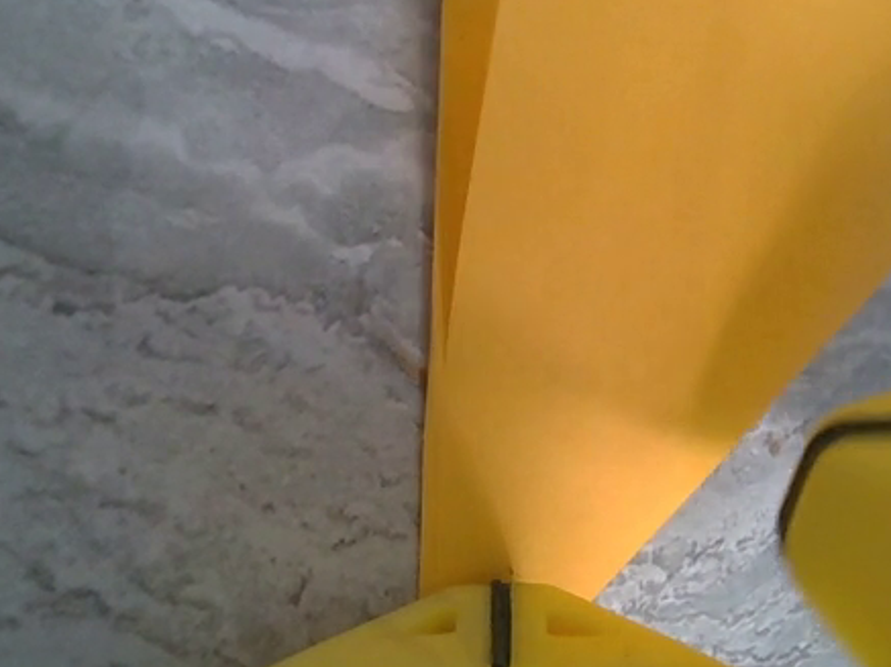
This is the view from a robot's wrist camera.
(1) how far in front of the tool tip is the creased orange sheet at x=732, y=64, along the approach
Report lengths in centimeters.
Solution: 1.9
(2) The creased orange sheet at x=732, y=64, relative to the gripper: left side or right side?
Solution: right
